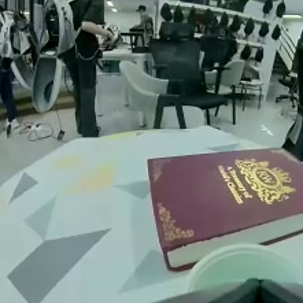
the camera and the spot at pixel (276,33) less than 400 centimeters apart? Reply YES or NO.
YES.
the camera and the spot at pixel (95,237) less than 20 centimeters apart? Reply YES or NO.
NO.
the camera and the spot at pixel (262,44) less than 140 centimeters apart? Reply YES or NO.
NO.
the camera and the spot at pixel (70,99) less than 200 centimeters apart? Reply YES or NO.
NO.
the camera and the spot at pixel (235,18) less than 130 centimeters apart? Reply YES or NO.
NO.
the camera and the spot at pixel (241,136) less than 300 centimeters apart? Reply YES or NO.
YES.
